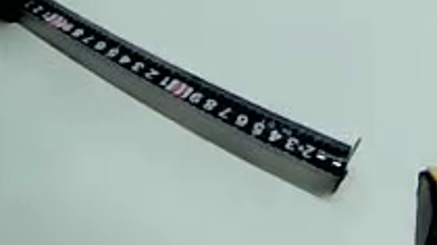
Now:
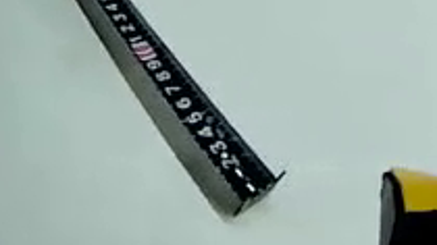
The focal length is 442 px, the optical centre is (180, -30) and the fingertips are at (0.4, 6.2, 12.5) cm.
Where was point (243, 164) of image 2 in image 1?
[320, 148]
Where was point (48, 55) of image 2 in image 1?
[75, 119]
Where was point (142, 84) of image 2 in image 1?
[196, 120]
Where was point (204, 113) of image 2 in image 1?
[264, 120]
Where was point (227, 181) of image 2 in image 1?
[317, 167]
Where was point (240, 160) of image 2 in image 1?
[316, 146]
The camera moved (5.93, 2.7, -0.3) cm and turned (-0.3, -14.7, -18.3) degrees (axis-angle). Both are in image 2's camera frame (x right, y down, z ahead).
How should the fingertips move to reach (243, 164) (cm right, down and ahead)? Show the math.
In image 1: (320, 148)
Lens distortion: significant, but it mostly cancels in the depth
With the camera's turn undone = (320, 148) rotated by (0.3, 14.7, 18.3) degrees = (383, 222)
Parallax in x = 383 − 243 = 140 px
Pixels from centre = 383 − 180 = 203 px
Depth = (focal length × move right − pixels from centre × move ahead) ÷ parallax = (442 × 5.93 − 203 × (-0.3)) ÷ 140 = (2621.06 − (-60.9)) ÷ 140 = 2681.96 ÷ 140 = 19.2 cm
Right of the camera ≈ 2.9 cm
Down from the camera ≈ 9.1 cm
From the fingertips = (right, down, depth) − fingertips = (2.9, 9.1, 19.2) − (0.4, 6.2, 12.5) = (2.5, 2.9, 6.7) cm
Would the fingertips close on that exact spot? no
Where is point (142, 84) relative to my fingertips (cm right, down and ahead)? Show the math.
In image 1: (196, 120)
Lens distortion: small
With the camera's turn undone = (196, 120) rotated by (0.3, 14.7, 18.3) degrees = (261, 137)
Parallax in x = 261 − 142 = 119 px
Pixels from centre = 261 − 180 = 81 px
Depth = (focal length × move right − pixels from centre × move ahead) ÷ parallax = (442 × 5.93 − 81 × (-0.3)) ÷ 119 = (2621.06 − (-24.3)) ÷ 119 = 2645.36 ÷ 119 = 22.2 cm
Right of the camera ≈ -2.0 cm
Down from the camera ≈ 5.9 cm
From the fingertips = (right, down, depth) − fingertips = (-2.0, 5.9, 22.2) − (0.4, 6.2, 12.5) = (-2.4, -0.3, 9.7) cm
Would the fingertips close on that exact spot? no
